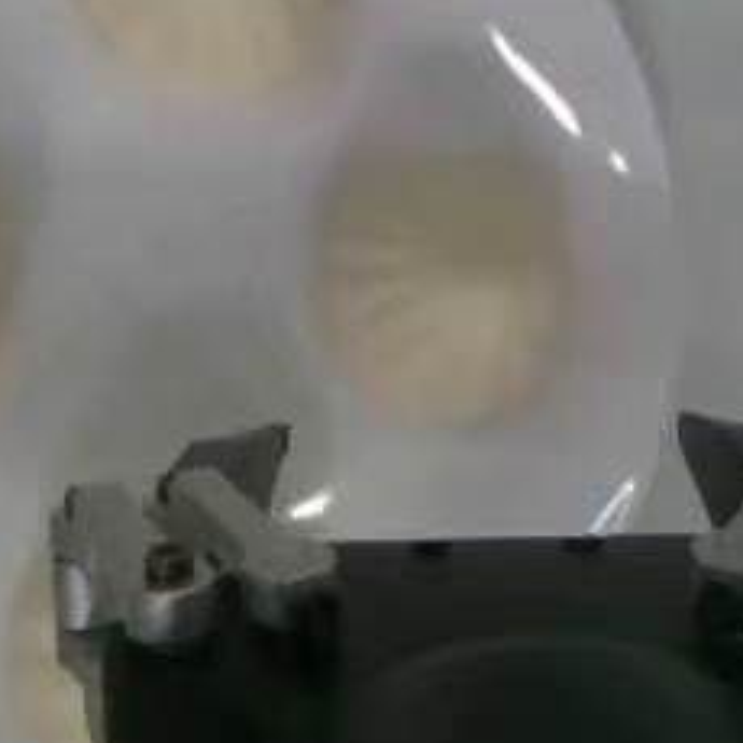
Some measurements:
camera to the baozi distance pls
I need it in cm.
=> 33.7 cm
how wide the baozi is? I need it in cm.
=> 8.1 cm
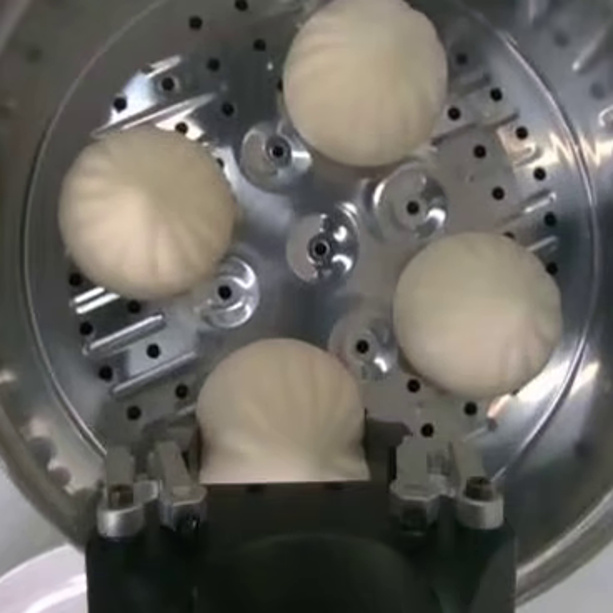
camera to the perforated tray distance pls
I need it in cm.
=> 26.6 cm
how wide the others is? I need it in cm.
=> 7.3 cm
